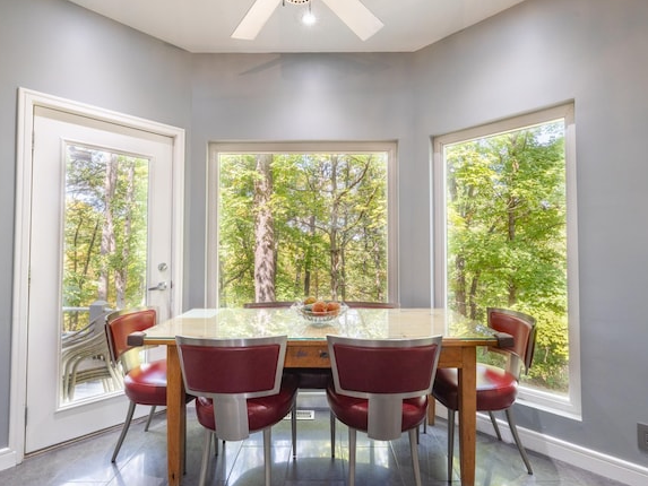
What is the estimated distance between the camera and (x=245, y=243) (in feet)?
9.78

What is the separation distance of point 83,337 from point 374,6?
3031 millimetres

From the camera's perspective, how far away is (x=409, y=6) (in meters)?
2.33

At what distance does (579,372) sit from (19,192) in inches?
140

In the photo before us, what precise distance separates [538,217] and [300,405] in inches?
88.8

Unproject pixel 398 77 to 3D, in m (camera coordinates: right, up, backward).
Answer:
(0.63, 1.40, -2.85)

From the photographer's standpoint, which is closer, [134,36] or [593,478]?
[593,478]

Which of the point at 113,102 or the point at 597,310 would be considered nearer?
the point at 597,310

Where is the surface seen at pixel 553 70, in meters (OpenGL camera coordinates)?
(1.44, 1.09, -2.14)

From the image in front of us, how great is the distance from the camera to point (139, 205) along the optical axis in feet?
8.47

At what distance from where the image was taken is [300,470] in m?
1.92

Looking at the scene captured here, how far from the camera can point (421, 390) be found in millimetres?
1478

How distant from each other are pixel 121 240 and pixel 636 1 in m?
3.52

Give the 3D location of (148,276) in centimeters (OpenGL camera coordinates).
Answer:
(-136, -26, -260)

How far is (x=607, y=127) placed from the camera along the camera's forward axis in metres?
1.95

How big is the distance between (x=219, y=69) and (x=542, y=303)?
10.0 feet

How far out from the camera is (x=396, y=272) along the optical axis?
9.55 ft

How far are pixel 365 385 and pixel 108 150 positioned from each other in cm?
237

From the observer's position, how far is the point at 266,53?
9.39 feet

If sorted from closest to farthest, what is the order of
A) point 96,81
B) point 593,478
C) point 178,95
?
point 593,478 < point 96,81 < point 178,95

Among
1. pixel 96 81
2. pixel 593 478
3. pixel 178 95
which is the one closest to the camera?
pixel 593 478

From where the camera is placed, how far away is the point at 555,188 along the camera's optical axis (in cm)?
223
